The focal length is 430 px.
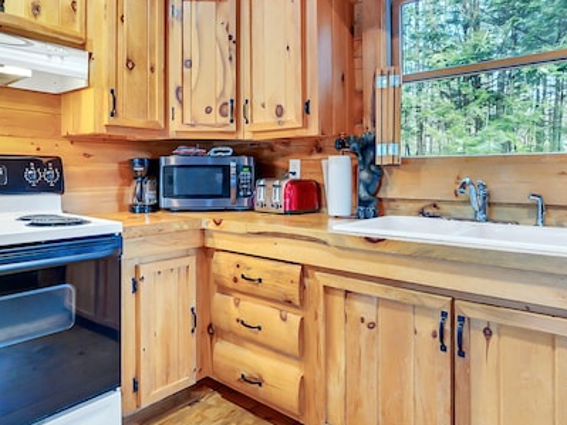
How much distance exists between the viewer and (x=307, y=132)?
2042 mm

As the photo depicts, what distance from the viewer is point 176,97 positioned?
2.20m

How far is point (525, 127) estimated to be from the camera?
5.89ft

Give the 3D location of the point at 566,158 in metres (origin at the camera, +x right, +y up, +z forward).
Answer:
(1.04, 0.20, 1.65)

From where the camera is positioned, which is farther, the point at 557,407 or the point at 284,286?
the point at 284,286

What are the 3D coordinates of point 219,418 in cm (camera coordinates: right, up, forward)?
(-29, -91, 199)

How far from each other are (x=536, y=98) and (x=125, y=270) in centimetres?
181

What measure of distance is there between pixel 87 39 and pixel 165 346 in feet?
4.74

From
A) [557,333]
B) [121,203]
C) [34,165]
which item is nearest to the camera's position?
[557,333]

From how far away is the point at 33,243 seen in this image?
1409 millimetres

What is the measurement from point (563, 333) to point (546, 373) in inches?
5.1

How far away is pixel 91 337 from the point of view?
1.60 metres

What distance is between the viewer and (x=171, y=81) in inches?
86.3

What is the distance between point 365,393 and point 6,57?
1801 mm

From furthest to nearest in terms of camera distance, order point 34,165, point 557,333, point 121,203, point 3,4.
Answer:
point 121,203 → point 34,165 → point 3,4 → point 557,333

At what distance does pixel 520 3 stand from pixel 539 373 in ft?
4.65

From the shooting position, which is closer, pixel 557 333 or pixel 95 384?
pixel 557 333

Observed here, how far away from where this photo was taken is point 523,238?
5.52 ft

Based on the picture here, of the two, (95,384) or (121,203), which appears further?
(121,203)

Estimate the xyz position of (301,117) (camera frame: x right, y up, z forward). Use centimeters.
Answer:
(8, 46, 203)

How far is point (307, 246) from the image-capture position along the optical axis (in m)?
1.70

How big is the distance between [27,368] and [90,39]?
140cm

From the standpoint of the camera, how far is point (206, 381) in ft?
7.56
